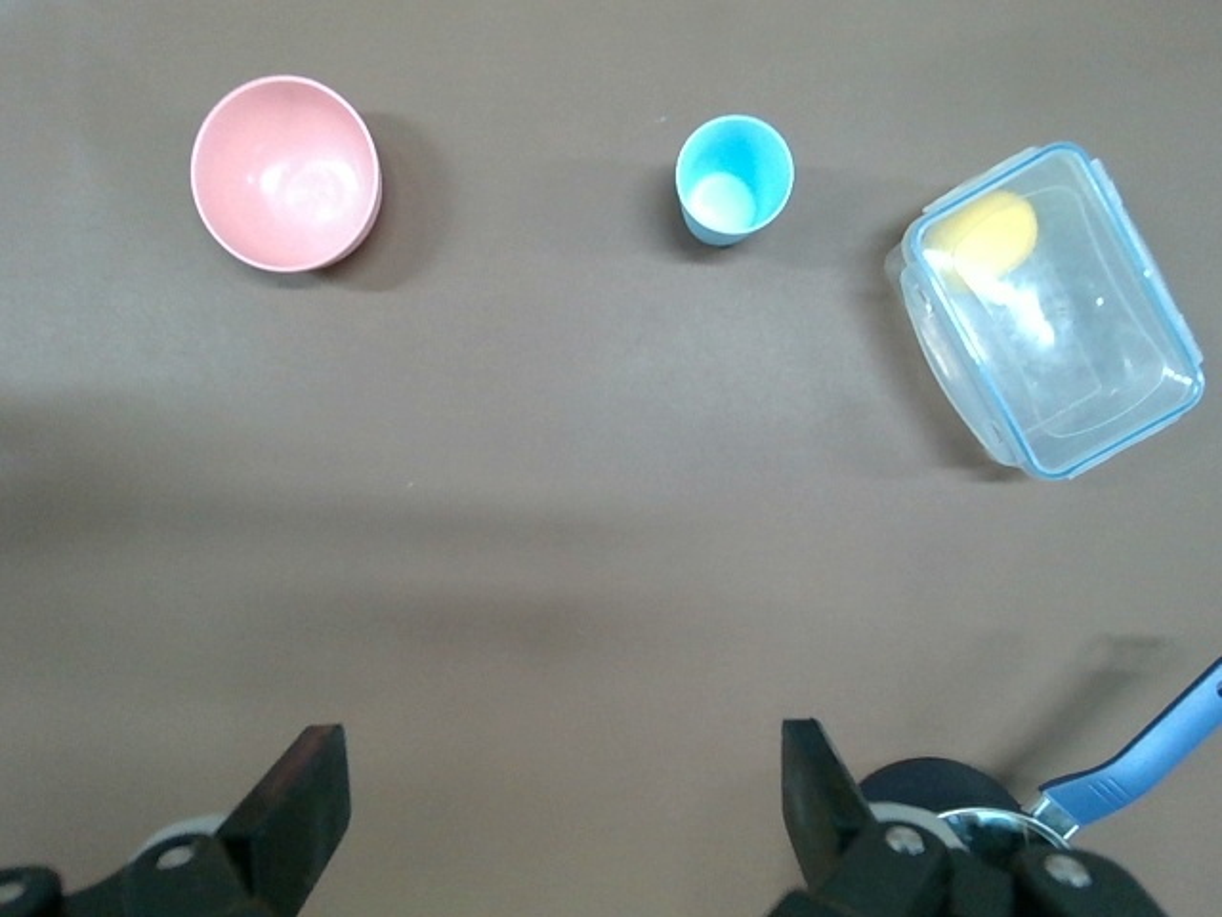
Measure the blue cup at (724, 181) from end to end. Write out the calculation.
Real size ≈ 8.5 cm
Opposite edges: (681, 203), (786, 150)
Size in pixels = √((786 − 681)² + (203 − 150)²) = 118 px
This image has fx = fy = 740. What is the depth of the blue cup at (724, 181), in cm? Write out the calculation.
Depth = focal length × real size ÷ size in pixels = 740 × 8.5 ÷ 118 = 53.3 cm
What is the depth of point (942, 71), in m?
0.550
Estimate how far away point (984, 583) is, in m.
0.575
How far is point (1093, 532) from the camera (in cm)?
56.9
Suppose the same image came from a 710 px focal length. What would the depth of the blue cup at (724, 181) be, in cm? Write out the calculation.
Depth = focal length × real size ÷ size in pixels = 710 × 8.5 ÷ 118 = 51.1 cm
